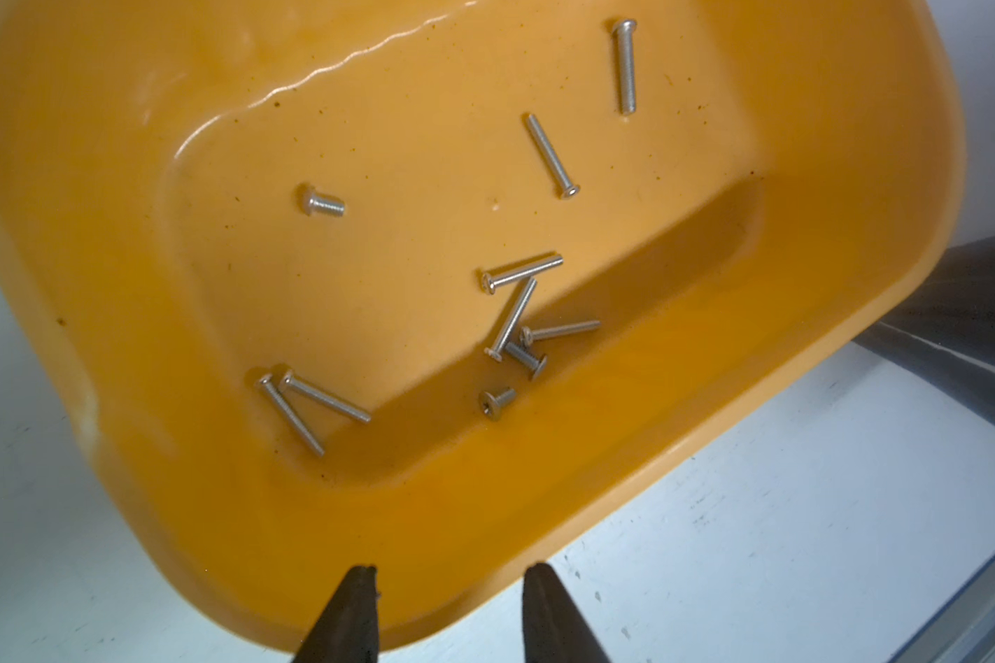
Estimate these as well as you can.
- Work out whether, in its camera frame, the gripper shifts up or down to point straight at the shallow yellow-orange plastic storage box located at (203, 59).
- Go up to aim at the shallow yellow-orange plastic storage box.
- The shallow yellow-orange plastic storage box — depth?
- It's about 5.5 in away.
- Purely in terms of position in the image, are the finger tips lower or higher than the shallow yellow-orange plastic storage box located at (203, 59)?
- In the image, the finger tips appear lower than the shallow yellow-orange plastic storage box located at (203, 59).
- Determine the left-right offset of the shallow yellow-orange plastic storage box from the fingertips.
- 2.9 in left, roughly.
